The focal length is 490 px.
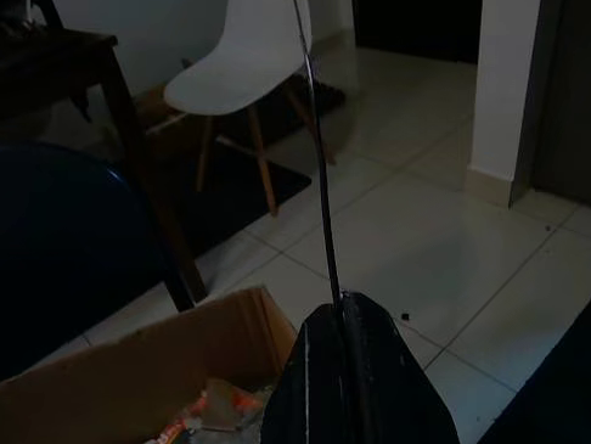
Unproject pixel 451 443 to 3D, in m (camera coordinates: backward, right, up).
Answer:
(-0.070, 0.023, -0.032)

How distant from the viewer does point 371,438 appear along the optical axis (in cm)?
6.6

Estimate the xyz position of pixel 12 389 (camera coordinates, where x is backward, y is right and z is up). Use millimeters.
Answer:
(-440, -256, -152)

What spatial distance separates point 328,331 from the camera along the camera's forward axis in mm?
88

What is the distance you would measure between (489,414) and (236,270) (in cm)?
75.0

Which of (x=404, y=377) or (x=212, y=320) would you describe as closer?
(x=404, y=377)

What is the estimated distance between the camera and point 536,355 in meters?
1.00

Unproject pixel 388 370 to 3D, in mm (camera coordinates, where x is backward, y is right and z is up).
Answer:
(-77, 15, -24)

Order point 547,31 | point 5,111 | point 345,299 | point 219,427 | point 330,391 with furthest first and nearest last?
1. point 547,31
2. point 5,111
3. point 219,427
4. point 345,299
5. point 330,391

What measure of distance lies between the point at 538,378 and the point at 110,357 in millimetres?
858

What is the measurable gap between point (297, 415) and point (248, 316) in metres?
0.43

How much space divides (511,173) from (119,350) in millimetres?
1203

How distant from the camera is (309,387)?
76 millimetres

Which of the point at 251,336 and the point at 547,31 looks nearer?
the point at 251,336

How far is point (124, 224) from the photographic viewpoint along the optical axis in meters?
0.53

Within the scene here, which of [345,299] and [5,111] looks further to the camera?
[5,111]

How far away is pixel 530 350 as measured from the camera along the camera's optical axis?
101.1 cm

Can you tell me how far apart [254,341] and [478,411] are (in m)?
0.62

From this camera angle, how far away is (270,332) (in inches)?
19.84

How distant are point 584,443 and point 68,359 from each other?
0.88 m

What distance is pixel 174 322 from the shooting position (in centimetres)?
47.0

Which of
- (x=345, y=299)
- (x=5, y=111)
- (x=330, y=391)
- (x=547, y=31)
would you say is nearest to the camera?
(x=330, y=391)

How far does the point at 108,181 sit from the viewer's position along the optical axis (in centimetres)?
52.6
